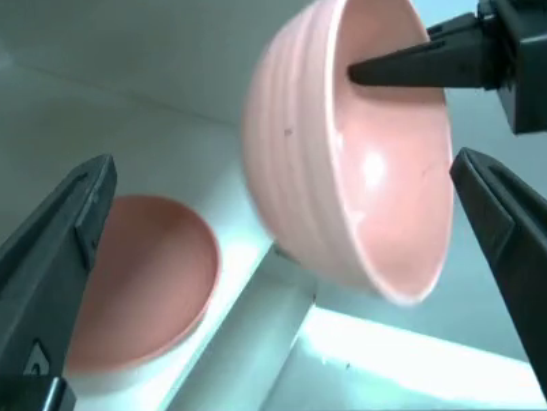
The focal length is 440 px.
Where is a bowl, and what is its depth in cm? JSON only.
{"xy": [153, 281], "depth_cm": 35.7}
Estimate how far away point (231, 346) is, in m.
0.617
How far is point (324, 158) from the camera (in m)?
0.179
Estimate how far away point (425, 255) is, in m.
0.258
